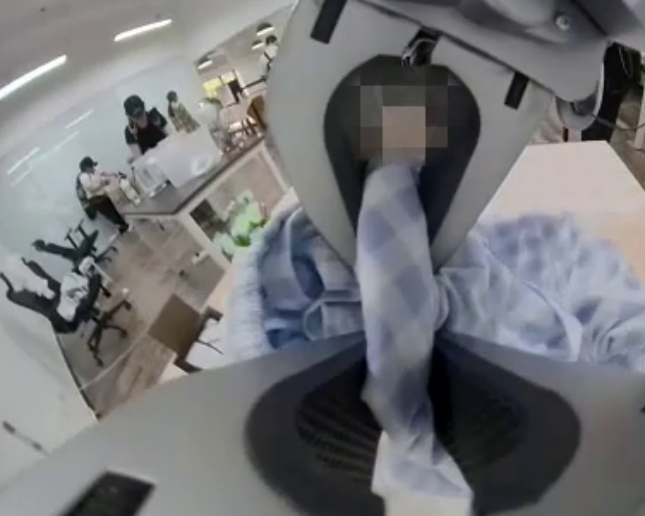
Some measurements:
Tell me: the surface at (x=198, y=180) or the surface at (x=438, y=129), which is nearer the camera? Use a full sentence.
Between the surface at (x=198, y=180) and the surface at (x=438, y=129), the one more in the foreground is the surface at (x=438, y=129).
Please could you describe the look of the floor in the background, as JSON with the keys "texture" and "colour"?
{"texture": "wood-look", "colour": "brown"}
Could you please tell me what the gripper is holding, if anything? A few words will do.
Light blue and white fabric
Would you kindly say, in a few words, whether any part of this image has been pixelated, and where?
Yes, a patch near the top centre
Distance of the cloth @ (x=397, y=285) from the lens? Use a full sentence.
The cloth @ (x=397, y=285) is at a depth of 7.9 cm.
